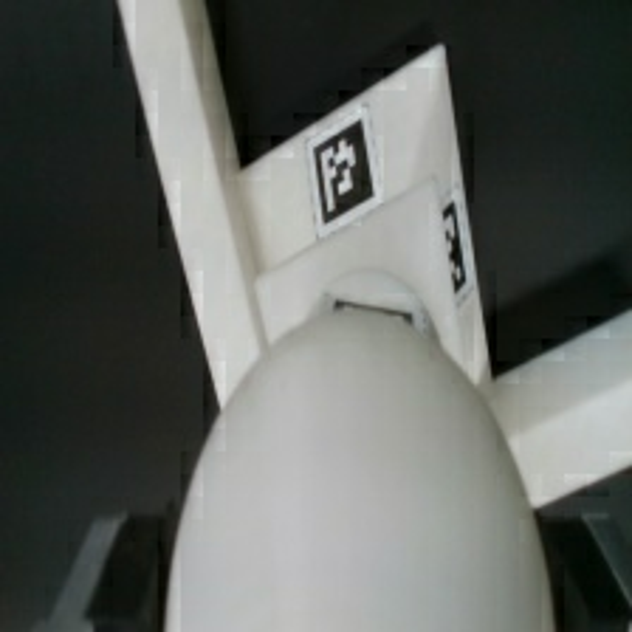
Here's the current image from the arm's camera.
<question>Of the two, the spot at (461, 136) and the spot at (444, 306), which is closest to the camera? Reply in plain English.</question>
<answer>Looks like the spot at (444, 306).</answer>
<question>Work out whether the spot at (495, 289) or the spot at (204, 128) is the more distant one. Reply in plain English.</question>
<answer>That's the spot at (495, 289).</answer>
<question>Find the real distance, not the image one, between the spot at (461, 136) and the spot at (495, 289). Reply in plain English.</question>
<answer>Around 1.6 in.</answer>
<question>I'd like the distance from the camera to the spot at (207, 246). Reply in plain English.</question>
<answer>Roughly 6.5 in.</answer>
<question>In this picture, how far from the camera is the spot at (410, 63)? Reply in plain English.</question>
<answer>Approximately 7.0 in.</answer>
